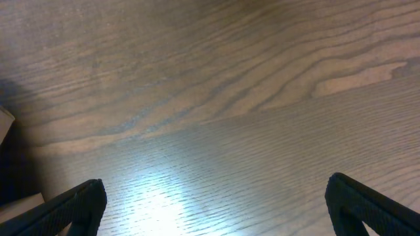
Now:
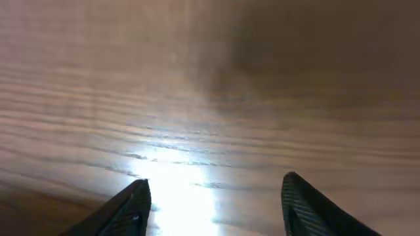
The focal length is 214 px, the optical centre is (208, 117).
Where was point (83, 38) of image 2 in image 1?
out of view
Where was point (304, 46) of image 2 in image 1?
[86, 20]
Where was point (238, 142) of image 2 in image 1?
[74, 83]
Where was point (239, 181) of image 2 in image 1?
[84, 106]
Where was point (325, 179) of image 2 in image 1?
[129, 87]
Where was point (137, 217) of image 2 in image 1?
on the gripper
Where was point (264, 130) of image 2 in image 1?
[85, 71]
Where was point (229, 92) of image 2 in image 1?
[58, 57]
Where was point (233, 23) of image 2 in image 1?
[46, 20]
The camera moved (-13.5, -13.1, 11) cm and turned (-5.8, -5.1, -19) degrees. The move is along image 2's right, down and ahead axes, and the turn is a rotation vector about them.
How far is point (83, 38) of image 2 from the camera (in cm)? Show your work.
Match in image 1: out of view, so can't triangulate
Depth ≈ 15.2 cm
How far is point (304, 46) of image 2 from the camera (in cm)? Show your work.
Match in image 1: (86, 20)
Lens distortion: small
With the camera's turn undone = (86, 20) rotated by (5.8, 5.1, 19) degrees = (145, -36)
Parallax in x = 145 - 304 = -159 px
Pixels from centre = 145 - 208 = -63 px
Depth = (focal length * move right - pixels from centre * move ahead) / parallax = (214 * (-13.5) - (-63) * 11) / (-159) = (-2889 - (-693)) / (-159) = -2196 / (-159) = 13.8 cm
